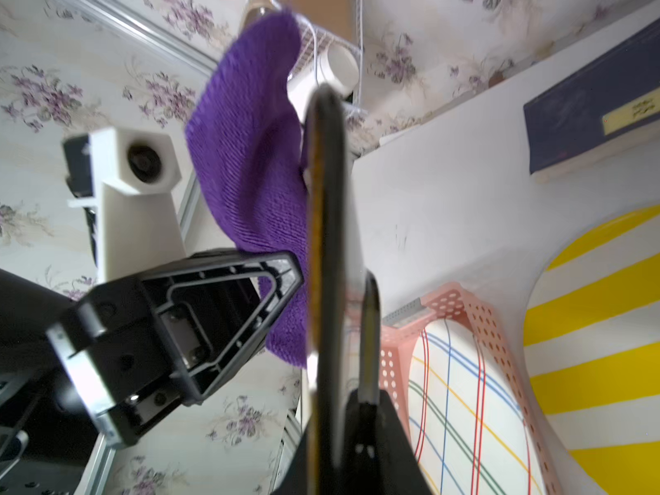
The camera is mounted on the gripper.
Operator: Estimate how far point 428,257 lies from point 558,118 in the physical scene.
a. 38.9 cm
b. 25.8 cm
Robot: b.
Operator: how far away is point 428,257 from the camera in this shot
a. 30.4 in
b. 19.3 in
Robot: b.
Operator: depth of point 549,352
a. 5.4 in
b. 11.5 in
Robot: b.
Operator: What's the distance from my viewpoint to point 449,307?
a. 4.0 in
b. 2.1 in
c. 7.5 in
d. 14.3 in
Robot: d.
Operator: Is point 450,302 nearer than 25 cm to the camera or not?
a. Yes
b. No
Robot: b.
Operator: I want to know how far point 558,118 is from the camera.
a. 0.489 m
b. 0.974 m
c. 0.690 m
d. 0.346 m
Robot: d.
